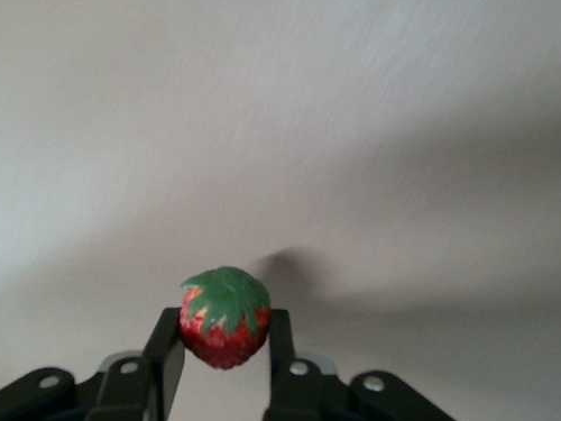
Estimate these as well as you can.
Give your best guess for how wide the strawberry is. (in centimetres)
Roughly 3.0 cm

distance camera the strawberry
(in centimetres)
Roughly 13.6 cm

